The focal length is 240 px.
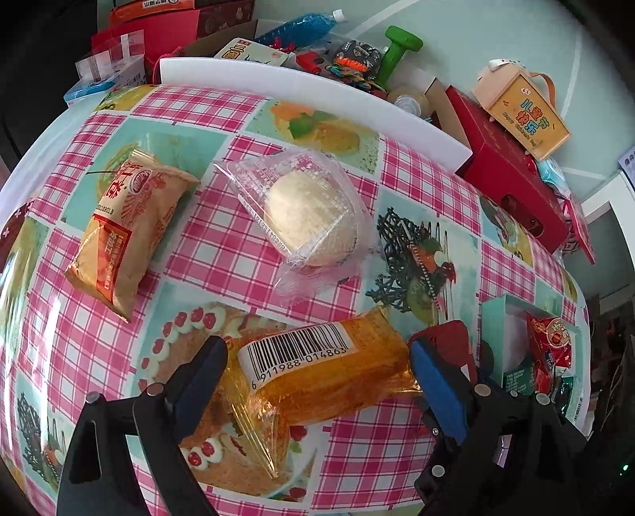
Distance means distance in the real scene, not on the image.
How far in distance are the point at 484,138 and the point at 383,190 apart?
24.1cm

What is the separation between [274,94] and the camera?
0.680 feet

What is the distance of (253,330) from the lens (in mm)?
133

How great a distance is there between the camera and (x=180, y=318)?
122 millimetres

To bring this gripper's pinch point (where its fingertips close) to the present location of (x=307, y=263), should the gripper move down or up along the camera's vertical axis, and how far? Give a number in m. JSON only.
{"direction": "up", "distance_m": 0.040}

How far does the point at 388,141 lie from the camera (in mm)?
210

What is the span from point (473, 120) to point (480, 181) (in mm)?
111

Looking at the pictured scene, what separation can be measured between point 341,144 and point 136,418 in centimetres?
22.4

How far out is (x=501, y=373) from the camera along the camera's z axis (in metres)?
0.14

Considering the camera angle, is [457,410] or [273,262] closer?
[457,410]

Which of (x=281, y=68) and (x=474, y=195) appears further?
(x=474, y=195)

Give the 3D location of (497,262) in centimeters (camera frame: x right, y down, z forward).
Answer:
(19.0, -1.1, 20.6)

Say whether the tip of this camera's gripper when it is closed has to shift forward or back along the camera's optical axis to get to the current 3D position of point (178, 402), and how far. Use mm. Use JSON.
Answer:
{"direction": "back", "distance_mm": 67}

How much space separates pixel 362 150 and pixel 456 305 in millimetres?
156

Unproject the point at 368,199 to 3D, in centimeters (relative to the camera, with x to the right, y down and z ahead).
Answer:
(4.1, -5.7, 18.2)

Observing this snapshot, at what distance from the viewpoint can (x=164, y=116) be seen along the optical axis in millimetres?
153

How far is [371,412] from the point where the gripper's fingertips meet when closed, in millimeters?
63

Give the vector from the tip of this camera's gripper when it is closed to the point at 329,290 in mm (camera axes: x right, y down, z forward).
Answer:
(8, -24, 23)

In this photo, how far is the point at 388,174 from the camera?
0.633ft

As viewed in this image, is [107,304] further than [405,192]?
No

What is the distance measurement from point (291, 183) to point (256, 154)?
0.08 m

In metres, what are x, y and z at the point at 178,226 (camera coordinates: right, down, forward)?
(-0.090, -0.031, 0.140)

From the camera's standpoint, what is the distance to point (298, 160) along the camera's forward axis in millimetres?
119

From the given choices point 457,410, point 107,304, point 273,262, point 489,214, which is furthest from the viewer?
point 489,214

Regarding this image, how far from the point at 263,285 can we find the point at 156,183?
0.290ft

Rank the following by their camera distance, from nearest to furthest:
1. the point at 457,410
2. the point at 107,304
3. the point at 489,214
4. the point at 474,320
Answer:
the point at 457,410
the point at 107,304
the point at 474,320
the point at 489,214

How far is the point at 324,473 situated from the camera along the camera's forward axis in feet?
0.36
